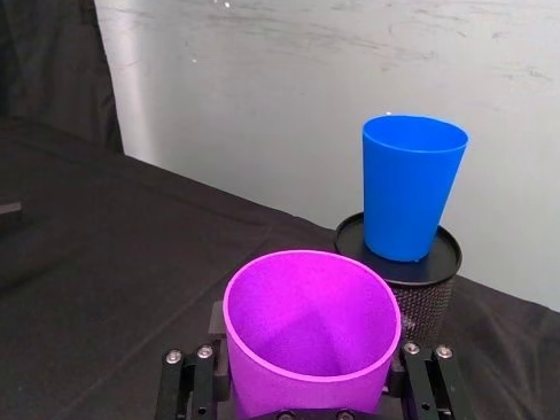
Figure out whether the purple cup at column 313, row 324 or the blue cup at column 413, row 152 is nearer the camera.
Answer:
The purple cup
